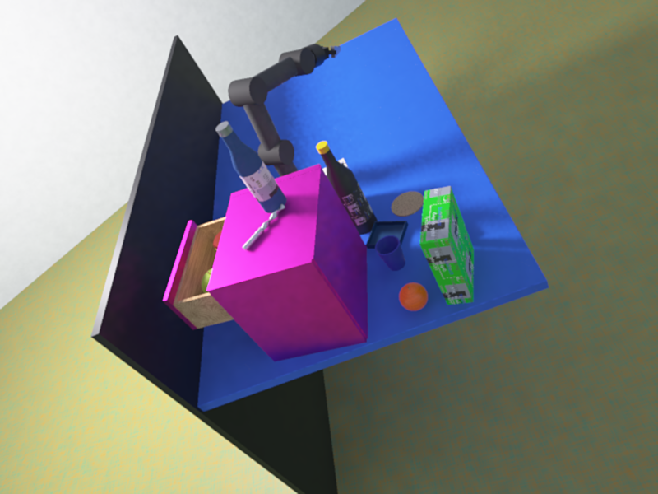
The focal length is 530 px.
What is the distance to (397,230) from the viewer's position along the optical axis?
1.450 m

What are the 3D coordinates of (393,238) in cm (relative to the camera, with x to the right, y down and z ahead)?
(16.4, -2.2, 134.0)

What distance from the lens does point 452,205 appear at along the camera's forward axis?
1.148 m

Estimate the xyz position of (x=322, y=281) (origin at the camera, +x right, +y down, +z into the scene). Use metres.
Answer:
(-0.013, 0.071, 1.095)

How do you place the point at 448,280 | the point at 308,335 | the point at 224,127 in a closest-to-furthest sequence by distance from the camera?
1. the point at 224,127
2. the point at 448,280
3. the point at 308,335

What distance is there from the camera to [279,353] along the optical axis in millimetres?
1302

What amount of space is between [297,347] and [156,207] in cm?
61.3

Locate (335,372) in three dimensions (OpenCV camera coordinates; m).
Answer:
(0.031, 0.563, 2.373)

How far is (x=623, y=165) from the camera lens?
246.1 cm

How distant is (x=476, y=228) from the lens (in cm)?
134.1

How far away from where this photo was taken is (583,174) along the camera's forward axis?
8.290 feet

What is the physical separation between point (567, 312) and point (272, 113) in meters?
1.450

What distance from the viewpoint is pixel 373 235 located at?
147.8 centimetres

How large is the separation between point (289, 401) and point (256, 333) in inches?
29.59

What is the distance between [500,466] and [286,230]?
4.084 ft

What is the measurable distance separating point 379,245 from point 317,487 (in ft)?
3.250

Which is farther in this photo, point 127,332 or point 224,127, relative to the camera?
point 127,332

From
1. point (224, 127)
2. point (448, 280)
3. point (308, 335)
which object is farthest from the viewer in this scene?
point (308, 335)

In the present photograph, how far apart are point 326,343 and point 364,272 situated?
226 mm

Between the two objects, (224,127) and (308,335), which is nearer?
(224,127)

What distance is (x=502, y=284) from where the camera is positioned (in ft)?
3.933

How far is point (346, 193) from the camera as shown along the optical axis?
54.93 inches
